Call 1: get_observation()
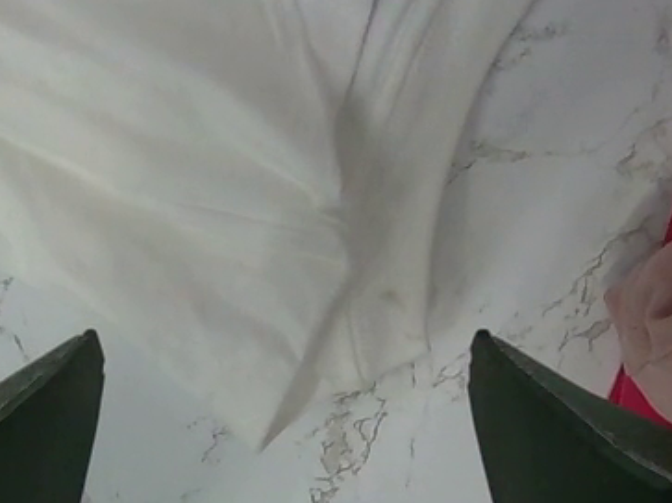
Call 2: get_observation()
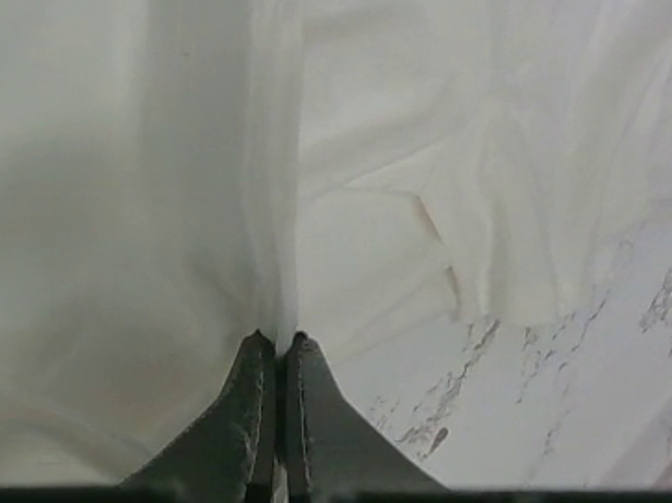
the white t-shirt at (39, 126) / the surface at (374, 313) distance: 16.0 centimeters.
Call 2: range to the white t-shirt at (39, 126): 21.6 centimeters.
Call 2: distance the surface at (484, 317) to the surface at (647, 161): 13.3 centimeters.
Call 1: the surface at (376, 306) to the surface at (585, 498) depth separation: 13.5 centimeters.
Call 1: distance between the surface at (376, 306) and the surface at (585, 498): 13.7 centimeters.
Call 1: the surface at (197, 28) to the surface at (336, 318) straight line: 9.8 centimeters.
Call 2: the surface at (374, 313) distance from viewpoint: 31.5 centimeters.
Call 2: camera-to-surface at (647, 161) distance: 41.3 centimeters.
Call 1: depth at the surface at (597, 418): 10.2 centimeters.
